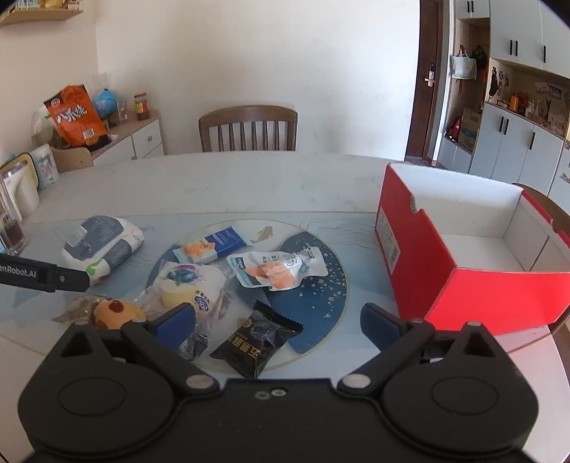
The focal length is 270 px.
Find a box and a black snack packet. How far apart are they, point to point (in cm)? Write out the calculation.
Box: pixel (472, 119), depth ≈ 189.2 cm
Black snack packet: pixel (266, 332), depth ≈ 21.9 cm
Difference in the image plane ≈ 230.7 cm
Depth difference = 189.2 - 21.9 = 167.3 cm
Distance = sqrt(difference in the image plane^2 + depth difference^2) = sqrt(230.7^2 + 167.3^2) = 285.0 cm
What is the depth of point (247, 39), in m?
0.940
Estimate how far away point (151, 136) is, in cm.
107.3
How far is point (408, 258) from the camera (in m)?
0.257
